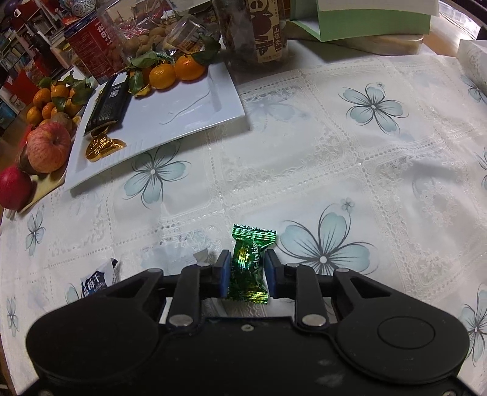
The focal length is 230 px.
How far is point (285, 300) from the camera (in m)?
0.148
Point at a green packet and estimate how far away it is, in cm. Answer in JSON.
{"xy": [247, 286], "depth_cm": 13.5}
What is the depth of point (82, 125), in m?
0.272
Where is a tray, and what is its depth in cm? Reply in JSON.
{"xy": [158, 118], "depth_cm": 25.4}
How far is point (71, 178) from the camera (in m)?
0.227
